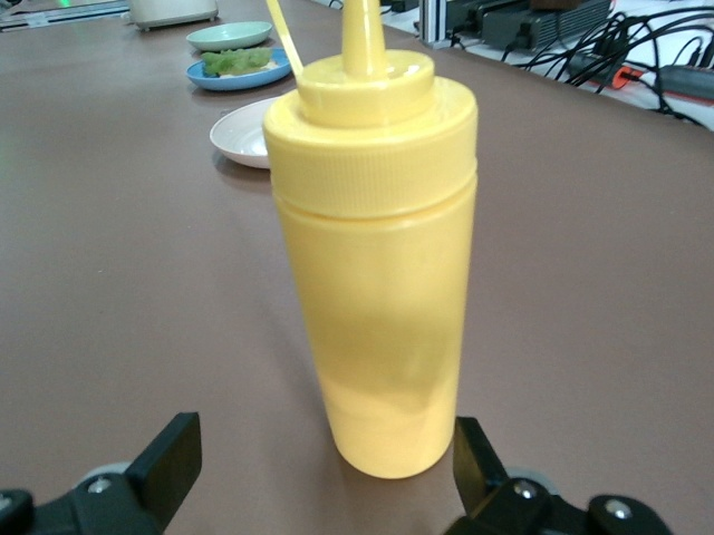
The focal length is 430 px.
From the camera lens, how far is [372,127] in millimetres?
100

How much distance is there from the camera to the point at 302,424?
225 mm

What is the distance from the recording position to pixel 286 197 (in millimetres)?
118

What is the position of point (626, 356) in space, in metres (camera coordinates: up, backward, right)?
(-0.048, -0.239, 0.149)

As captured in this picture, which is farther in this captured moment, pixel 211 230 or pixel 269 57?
pixel 269 57

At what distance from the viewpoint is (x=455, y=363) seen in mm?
170

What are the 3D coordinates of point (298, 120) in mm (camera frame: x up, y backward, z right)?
(38, -110, -16)

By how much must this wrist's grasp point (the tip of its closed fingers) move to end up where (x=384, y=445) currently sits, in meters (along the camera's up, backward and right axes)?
(-0.014, -0.016, 0.021)

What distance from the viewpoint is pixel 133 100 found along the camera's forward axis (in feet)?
2.374

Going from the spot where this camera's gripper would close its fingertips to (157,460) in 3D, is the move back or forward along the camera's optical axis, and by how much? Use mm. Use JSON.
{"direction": "back", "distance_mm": 46}

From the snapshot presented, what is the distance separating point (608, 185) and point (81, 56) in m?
1.233

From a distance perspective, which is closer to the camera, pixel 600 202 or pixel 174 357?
pixel 174 357

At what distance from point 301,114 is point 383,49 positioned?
0.085ft

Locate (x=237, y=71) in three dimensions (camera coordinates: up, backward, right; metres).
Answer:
(0.331, -0.719, -0.205)

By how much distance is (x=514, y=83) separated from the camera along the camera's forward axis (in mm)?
631

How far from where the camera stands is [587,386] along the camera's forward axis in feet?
0.744

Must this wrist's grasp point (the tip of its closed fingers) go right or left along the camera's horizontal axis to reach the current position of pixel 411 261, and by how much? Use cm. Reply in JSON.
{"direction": "right", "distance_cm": 2.5}

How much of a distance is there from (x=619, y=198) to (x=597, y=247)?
0.080 m

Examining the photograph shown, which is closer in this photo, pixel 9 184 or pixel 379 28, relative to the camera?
pixel 379 28

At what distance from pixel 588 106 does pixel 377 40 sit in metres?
0.539

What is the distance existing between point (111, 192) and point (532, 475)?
1.546 ft

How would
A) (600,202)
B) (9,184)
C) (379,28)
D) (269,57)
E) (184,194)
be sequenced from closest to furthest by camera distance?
(379,28) < (600,202) < (184,194) < (9,184) < (269,57)

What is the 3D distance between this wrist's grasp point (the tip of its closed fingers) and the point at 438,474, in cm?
6.9

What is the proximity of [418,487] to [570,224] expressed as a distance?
0.794 ft

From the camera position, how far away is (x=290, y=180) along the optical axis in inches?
4.41

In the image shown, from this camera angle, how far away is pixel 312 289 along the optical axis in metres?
0.135

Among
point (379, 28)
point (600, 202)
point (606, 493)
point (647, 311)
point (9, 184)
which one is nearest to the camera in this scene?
point (379, 28)
